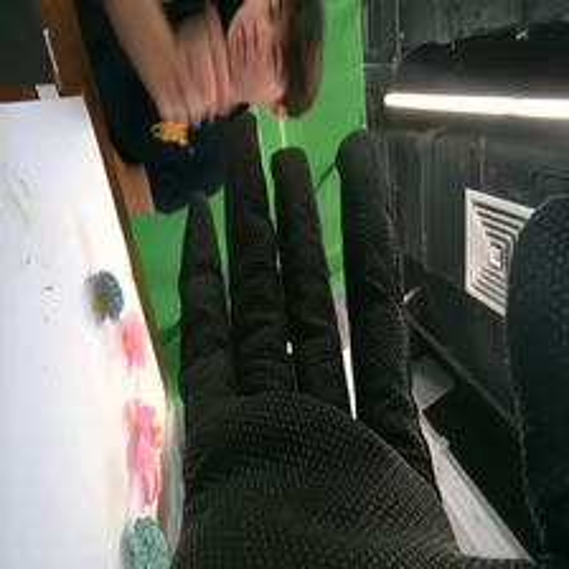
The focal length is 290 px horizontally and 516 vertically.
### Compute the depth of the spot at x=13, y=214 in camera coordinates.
Depth: 21.2 cm.

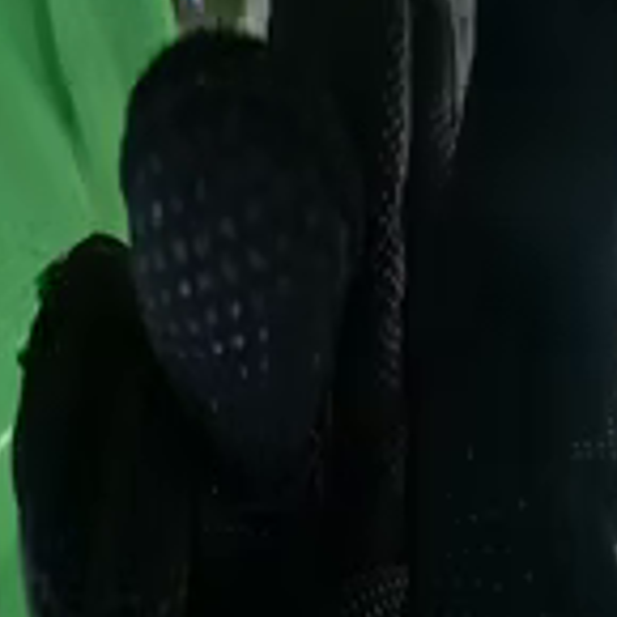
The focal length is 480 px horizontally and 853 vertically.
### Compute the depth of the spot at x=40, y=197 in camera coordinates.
Depth: 115.1 cm.

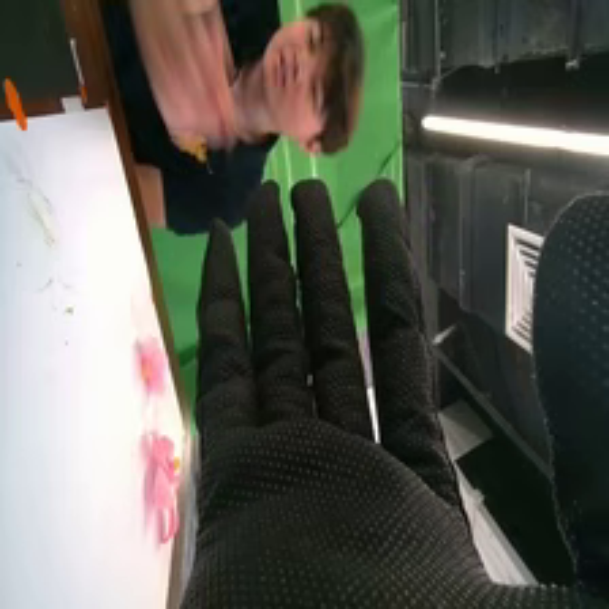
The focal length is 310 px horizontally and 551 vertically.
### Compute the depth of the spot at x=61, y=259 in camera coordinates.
Depth: 24.3 cm.

